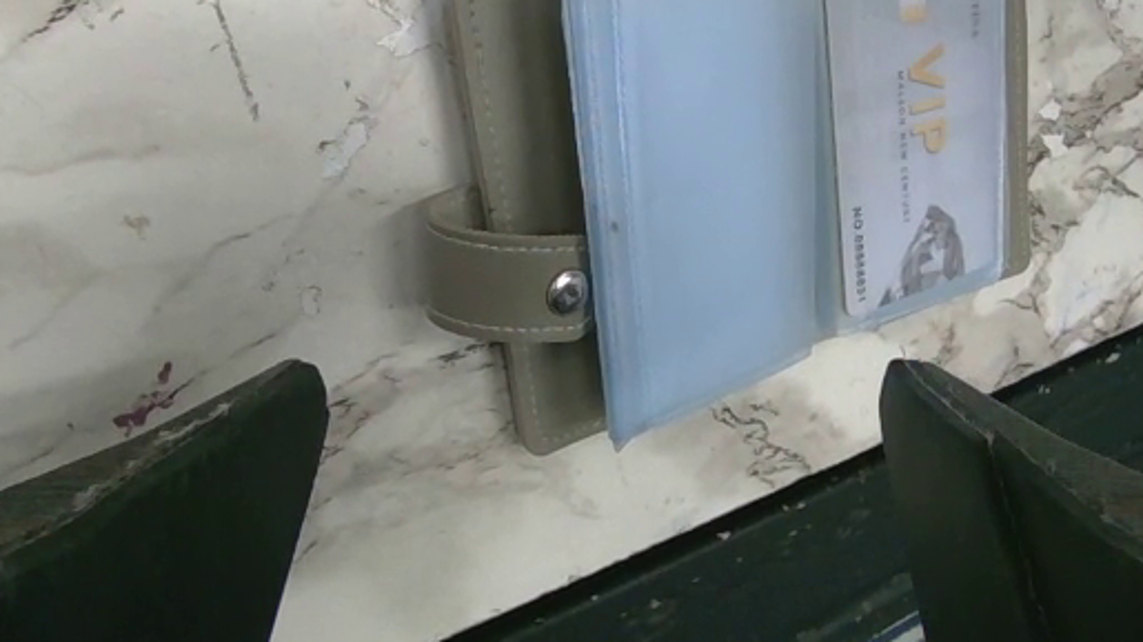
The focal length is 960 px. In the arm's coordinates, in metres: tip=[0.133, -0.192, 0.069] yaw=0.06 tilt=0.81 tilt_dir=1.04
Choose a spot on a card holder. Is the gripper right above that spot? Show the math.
Card holder: pixel (522, 276)
Where the gripper would land: (505, 317)
Gap right in the picture ≈ 0.003 m
Gap up in the picture ≈ 0.007 m
Picture right, in the arm's axes = (cos(yaw), sin(yaw)) = (cos(0.06), sin(0.06)) = (0.998, 0.060)
Picture up, in the arm's axes = (-sin(yaw), cos(yaw)) = (-0.060, 0.998)
Move = gap right · picture right + gap up · picture up = 0.003 · (0.998, 0.060) + 0.007 · (-0.060, 0.998) = (0.003, 0.007) m
New position = tip + move = (0.133, -0.192) + (0.003, 0.007) = (0.136, -0.185) m
Distance to move = √(0.003² + 0.007²) = 0.008 m
Lined up (within 0.02 m)? 0.008 < 0.02, so yes
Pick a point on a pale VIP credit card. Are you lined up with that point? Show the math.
Pale VIP credit card: pixel (915, 3)
Where the gripper would land: (505, 317)
Gap right in the picture ≈ 0.109 m
Gap up in the picture ≈ 0.060 m
Picture right, in the arm's axes = (cos(yaw), sin(yaw)) = (cos(0.06), sin(0.06)) = (0.998, 0.060)
Picture up, in the arm's axes = (-sin(yaw), cos(yaw)) = (-0.060, 0.998)
Move = gap right · picture right + gap up · picture up = 0.109 · (0.998, 0.060) + 0.060 · (-0.060, 0.998) = (0.105, 0.066) m
New position = tip + move = (0.133, -0.192) + (0.105, 0.066) = (0.238, -0.126) m
Distance to move = √(0.105² + 0.066²) = 0.124 m
Lined up (within 0.02 m)? 0.124 ≥ 0.02, so no
